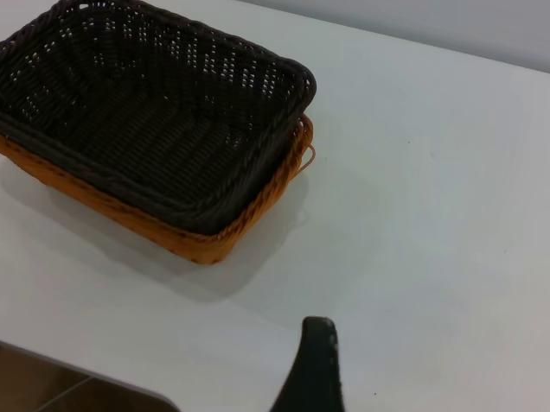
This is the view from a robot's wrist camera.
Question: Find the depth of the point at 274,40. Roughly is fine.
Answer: 75 cm

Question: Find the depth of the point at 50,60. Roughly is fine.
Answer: 56 cm

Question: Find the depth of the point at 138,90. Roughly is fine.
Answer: 63 cm

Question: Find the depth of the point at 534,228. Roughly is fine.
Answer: 58 cm

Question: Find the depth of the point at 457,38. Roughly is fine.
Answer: 77 cm

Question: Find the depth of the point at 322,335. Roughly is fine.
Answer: 11 cm

